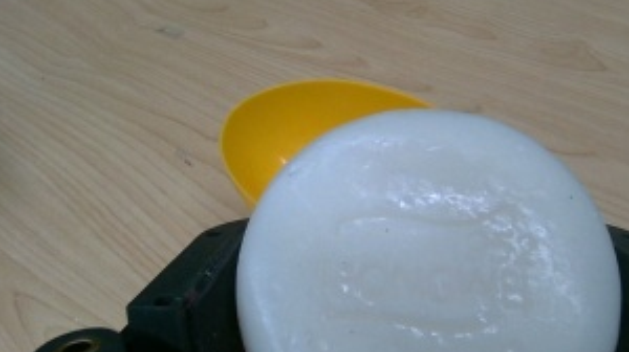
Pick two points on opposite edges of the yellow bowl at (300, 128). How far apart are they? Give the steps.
True size ≈ 7.0 cm
Edges: (226, 167), (368, 83)
Size in pixels = √((368 - 226)² + (167 - 83)²) = 165 px
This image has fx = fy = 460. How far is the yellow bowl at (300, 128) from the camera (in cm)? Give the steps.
Distance from the camera = focal length × true size / size in pixels = 460 × 7.0 / 165 = 19.5 cm
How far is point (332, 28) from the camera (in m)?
0.306
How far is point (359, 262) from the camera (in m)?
0.071
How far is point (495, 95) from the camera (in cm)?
25.9
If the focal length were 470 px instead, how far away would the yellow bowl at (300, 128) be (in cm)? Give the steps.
Distance from the camera = focal length × true size / size in pixels = 470 × 7.0 / 165 = 19.9 cm
